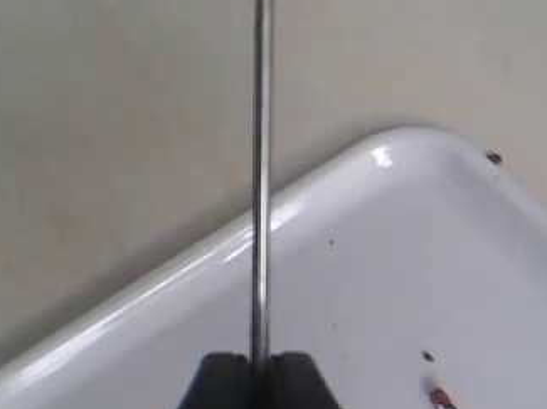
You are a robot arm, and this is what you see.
Query: How much is the distance from the spot at (106, 66) to the tray @ (142, 401)?
[A] 7 inches
[B] 12 inches
Result: [A]
Query: Give me the direct distance from the spot at (100, 308) to the spot at (529, 108).
[A] 2 inches
[B] 3 inches
[C] 7 inches
[D] 1 inch
Result: [C]
Query: What is the distance between the camera and the spot at (69, 305)?
[A] 12 inches
[B] 25 inches
Result: [A]
